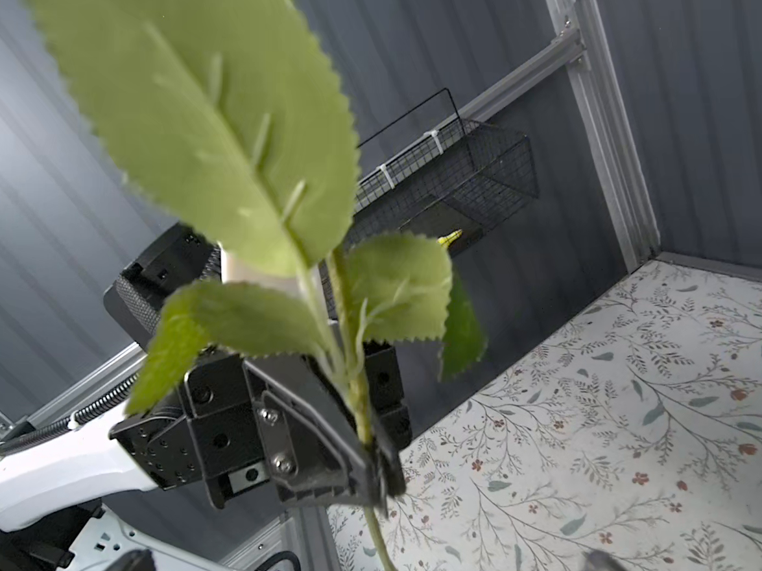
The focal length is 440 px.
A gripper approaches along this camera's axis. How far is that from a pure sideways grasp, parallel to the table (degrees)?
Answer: 19 deg
